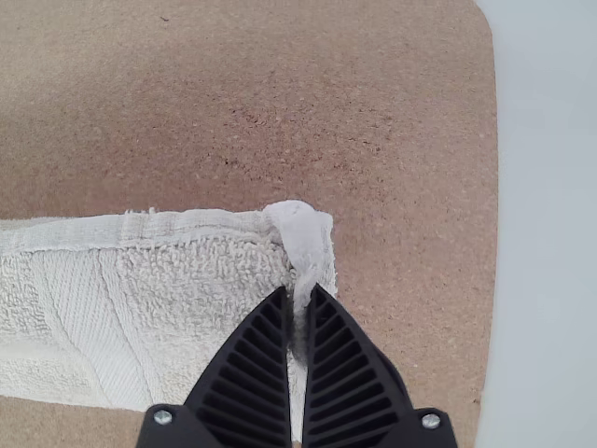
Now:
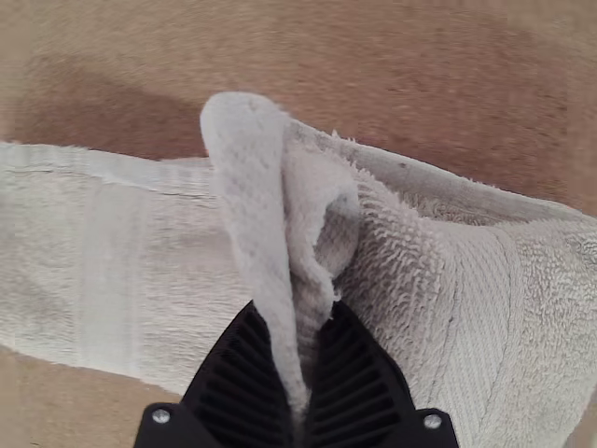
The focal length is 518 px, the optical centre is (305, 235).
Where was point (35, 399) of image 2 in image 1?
out of view
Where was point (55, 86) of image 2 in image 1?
out of view
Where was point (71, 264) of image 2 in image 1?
out of view
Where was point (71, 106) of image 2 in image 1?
out of view
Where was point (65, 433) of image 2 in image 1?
out of view
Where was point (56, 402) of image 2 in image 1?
out of view
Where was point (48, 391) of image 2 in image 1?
out of view
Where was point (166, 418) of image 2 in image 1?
on the gripper
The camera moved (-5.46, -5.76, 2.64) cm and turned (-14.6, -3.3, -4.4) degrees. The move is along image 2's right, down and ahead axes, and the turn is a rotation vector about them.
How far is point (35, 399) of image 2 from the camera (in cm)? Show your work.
Same point in image 1: out of view, so can't triangulate
Depth ≈ 20.6 cm
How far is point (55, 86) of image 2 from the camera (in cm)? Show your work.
Same point in image 1: out of view, so can't triangulate
Depth ≈ 19.4 cm
